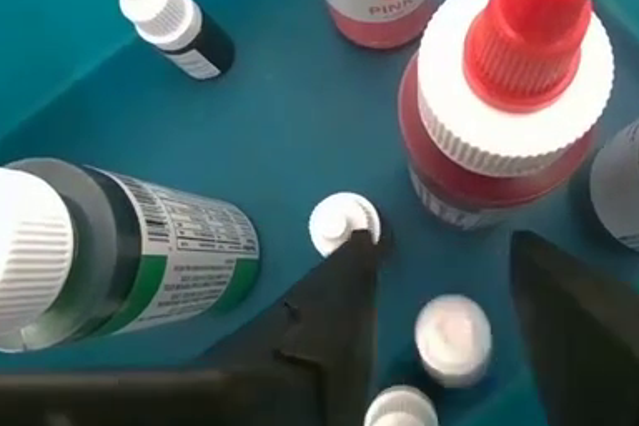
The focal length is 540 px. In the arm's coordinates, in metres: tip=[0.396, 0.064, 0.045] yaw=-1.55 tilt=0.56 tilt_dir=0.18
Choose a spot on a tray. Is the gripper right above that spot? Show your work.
Tray: at (44, 74)
Spot straight below the gripper: (445, 255)
Error right in the image ~ -0.128 m
Error up in the image ~ 0.057 m
Image right, in the arm's axes = (cos(yaw), sin(yaw)) = (cos(-1.55), sin(-1.55)) = (0.021, -1.000)
Image up, in the arm's axes = (-sin(yaw), cos(yaw)) = (1.000, 0.021)
Move = error right * image right + error up * image up = -0.128 * (0.021, -1.000) + 0.057 * (1.000, 0.021) = (0.054, 0.129) m
New position = tip + move = (0.396, 0.064) + (0.054, 0.129) = (0.450, 0.193) m
Distance to move = sqrt(0.054**2 + 0.129**2) = 0.140 m
Lined up (within 0.02 m)? 0.140 >= 0.02, so no
